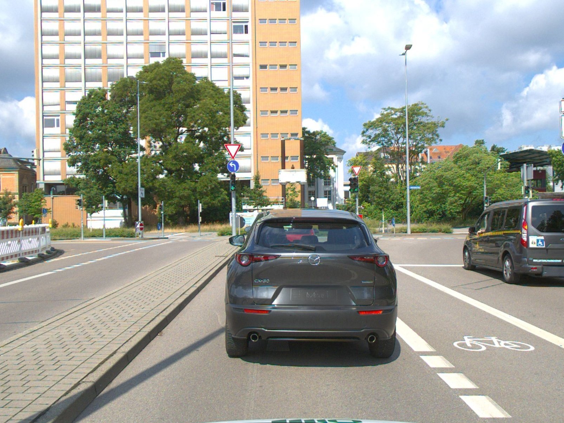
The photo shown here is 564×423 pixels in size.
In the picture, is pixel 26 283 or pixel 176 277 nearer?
pixel 176 277

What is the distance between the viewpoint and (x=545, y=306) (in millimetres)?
9307

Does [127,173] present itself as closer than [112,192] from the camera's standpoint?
Yes

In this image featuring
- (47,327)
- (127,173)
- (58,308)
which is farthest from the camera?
(127,173)

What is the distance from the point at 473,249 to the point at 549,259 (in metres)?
3.27

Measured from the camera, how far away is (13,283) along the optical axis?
13193mm

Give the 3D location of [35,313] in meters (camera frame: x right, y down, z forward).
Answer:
(-3.78, 1.48, 8.74)

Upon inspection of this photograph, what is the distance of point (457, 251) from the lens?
22427 mm

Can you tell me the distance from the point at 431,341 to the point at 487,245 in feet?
25.9

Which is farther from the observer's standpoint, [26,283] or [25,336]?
[26,283]

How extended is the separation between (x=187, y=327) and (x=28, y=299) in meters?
4.29

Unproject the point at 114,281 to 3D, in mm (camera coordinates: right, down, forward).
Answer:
(-3752, 1486, 12798)

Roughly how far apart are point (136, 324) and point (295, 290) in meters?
2.50

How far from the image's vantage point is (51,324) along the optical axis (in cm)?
699

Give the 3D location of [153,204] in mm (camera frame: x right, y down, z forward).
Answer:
(-14705, -751, 65506)

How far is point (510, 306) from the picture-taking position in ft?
30.4

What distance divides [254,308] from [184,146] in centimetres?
6090

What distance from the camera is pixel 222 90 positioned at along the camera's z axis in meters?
72.6

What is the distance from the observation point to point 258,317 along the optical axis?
211 inches

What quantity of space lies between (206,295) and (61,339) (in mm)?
4257

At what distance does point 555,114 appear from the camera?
20.0 m

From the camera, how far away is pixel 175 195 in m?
65.2

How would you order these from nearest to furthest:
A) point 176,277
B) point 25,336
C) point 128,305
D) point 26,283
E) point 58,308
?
point 25,336 → point 128,305 → point 58,308 → point 176,277 → point 26,283
